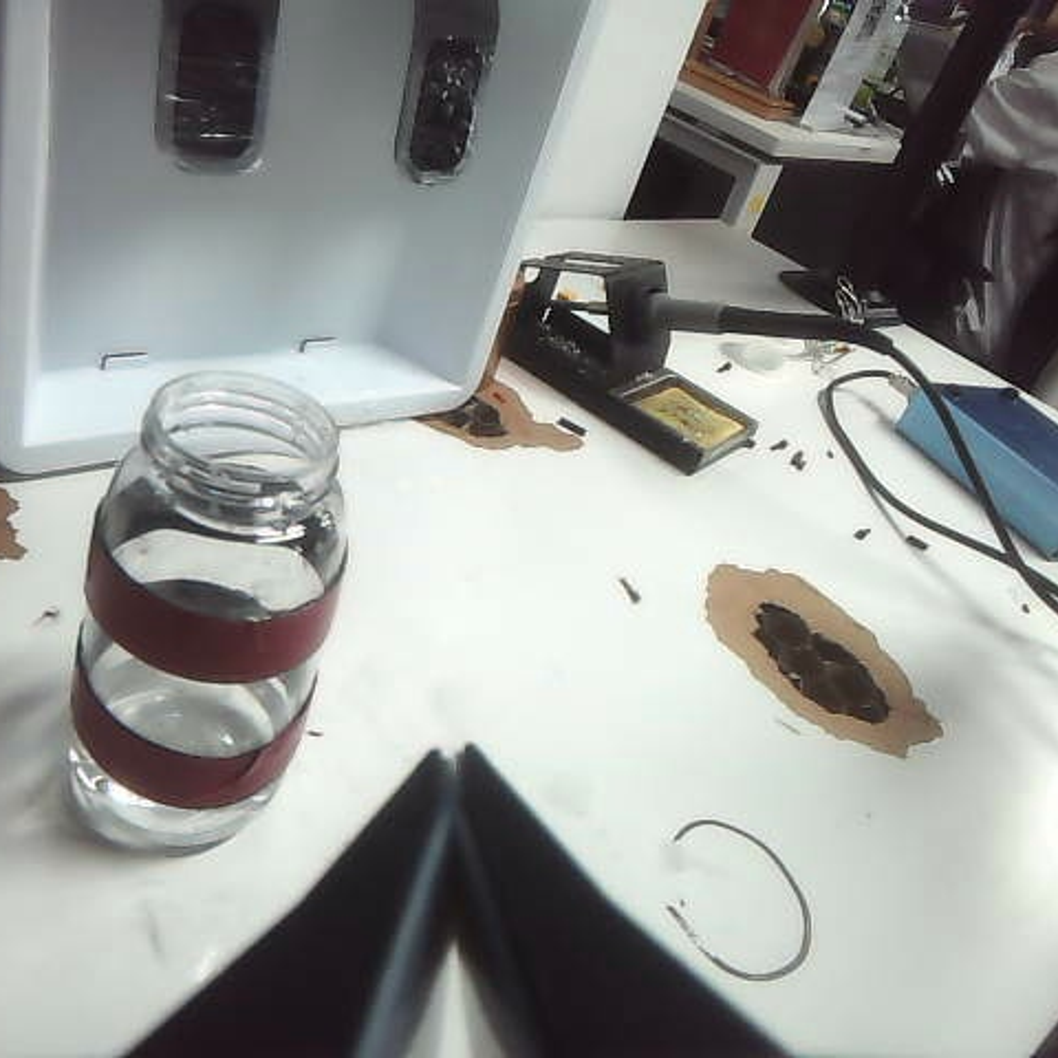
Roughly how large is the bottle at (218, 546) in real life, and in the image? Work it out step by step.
Physical size ≈ 14.8 cm
Edge pixels: (150, 849), (257, 378)
Apparent size = √((257 - 150)² + (849 - 378)²) = 483 px
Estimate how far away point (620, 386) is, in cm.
63.0
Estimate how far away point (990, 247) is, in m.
1.783
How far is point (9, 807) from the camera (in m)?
0.307
